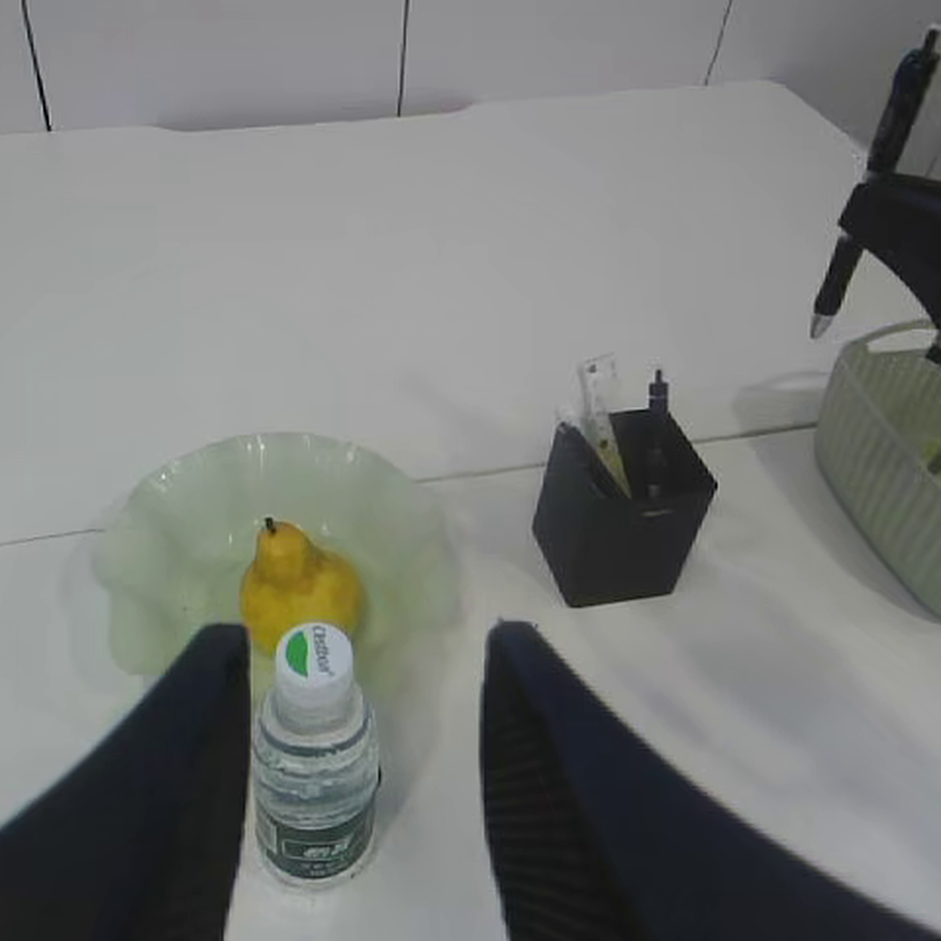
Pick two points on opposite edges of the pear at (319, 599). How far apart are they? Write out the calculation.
Actual size ≈ 7.1 cm
Edge pixels: (244, 576), (360, 613)
Size in the image = √((360 − 244)² + (613 − 576)²) = 122 px
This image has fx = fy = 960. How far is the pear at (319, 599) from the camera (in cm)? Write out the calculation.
Depth = focal length × actual size / size in the image = 960 × 7.1 / 122 = 55.9 cm
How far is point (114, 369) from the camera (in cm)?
78.6
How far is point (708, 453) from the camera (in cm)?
73.1
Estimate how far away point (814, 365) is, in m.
0.81
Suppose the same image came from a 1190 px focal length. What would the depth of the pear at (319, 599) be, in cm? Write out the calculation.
Depth = focal length × actual size / size in the image = 1190 × 7.1 / 122 = 69.3 cm
